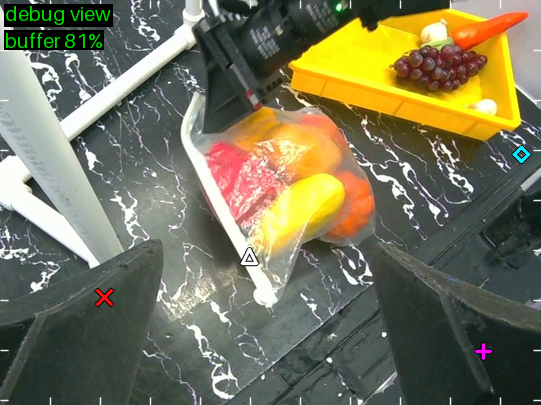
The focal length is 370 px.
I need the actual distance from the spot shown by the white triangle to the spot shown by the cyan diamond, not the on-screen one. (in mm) 551mm
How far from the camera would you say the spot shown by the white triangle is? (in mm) 333mm
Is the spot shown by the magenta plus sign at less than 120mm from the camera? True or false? true
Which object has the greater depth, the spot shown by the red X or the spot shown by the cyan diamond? the spot shown by the cyan diamond
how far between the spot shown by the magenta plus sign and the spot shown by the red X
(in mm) 91mm
